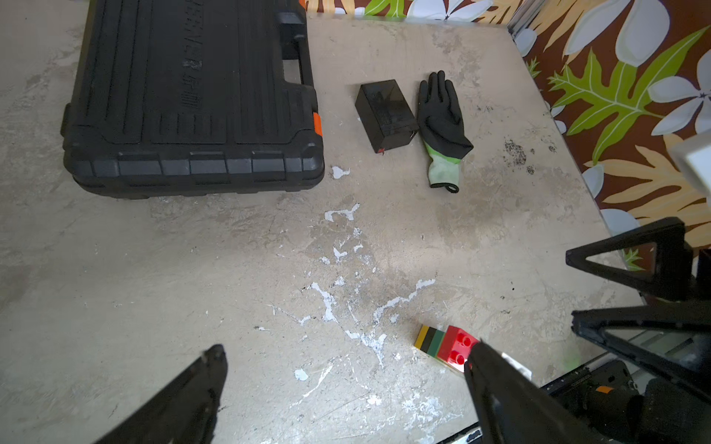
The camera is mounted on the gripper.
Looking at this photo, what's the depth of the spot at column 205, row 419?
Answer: 83 mm.
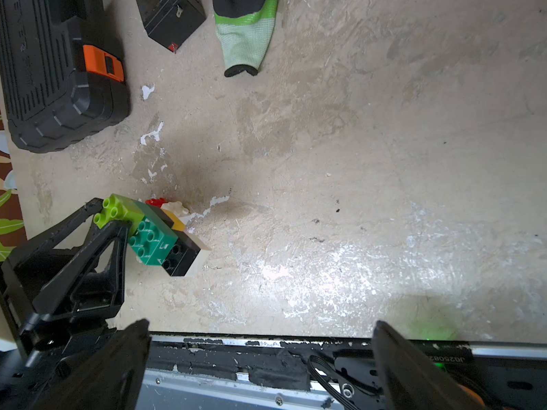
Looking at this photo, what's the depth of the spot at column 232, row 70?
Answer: 277 mm.
